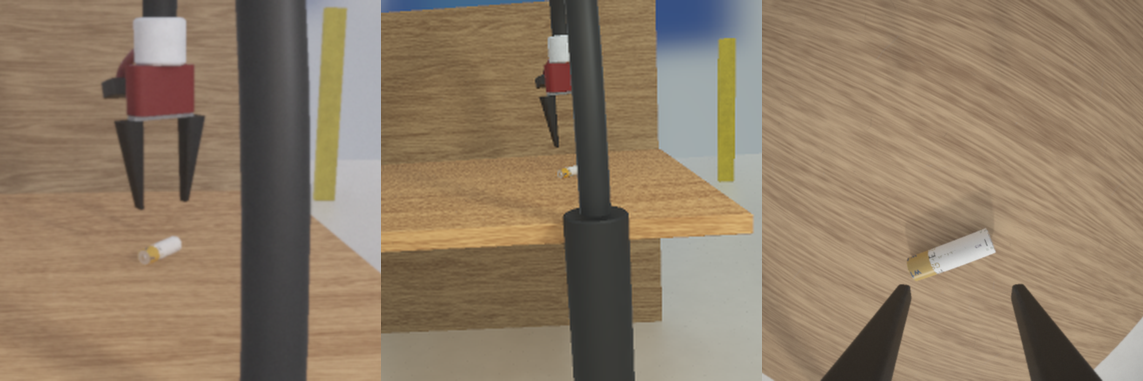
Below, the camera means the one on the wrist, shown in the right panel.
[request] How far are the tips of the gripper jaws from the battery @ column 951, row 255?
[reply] 5 cm
